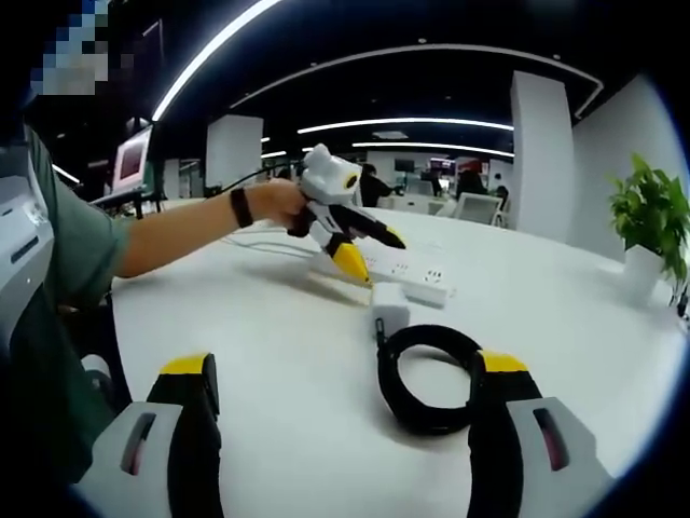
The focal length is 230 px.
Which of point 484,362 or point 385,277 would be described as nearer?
point 484,362

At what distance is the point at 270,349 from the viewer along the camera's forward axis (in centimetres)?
19.5

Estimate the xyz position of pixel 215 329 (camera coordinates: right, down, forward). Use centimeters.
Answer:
(-14.1, 7.7, 21.2)

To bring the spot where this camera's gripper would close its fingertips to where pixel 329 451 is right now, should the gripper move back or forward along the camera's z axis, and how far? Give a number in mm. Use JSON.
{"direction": "back", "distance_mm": 24}

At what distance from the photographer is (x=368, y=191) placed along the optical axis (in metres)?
2.518

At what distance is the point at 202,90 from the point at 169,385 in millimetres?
4585

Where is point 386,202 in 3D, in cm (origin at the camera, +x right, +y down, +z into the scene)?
(48.3, -65.3, 254.2)

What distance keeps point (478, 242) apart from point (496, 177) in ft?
18.208

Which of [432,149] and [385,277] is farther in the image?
[432,149]

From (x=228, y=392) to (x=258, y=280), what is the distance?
214mm

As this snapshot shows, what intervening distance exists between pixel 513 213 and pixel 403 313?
3.245m

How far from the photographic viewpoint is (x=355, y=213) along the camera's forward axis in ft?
1.203

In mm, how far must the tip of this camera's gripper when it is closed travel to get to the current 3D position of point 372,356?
73

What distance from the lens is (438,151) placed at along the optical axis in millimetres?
4841

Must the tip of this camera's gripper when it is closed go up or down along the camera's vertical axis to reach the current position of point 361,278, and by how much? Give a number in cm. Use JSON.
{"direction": "up", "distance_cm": 3.2}

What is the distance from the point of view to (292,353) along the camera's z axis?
0.192 m

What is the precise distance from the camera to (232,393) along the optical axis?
13.9 centimetres

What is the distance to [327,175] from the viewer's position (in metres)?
0.306

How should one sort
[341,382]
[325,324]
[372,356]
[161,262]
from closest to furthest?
1. [341,382]
2. [372,356]
3. [325,324]
4. [161,262]

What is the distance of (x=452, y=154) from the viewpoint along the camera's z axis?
4773mm

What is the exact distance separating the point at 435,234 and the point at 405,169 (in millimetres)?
5023

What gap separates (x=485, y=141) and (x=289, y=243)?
584.2 centimetres

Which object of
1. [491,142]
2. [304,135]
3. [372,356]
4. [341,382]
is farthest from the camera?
[304,135]

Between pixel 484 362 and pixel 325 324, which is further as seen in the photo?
pixel 325 324

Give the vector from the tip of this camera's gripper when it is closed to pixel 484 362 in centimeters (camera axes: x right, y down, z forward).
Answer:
(5.3, -0.8, -4.6)

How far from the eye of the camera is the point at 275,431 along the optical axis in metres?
0.115

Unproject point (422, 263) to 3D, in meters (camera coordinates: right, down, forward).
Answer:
(0.105, 0.007, 0.296)
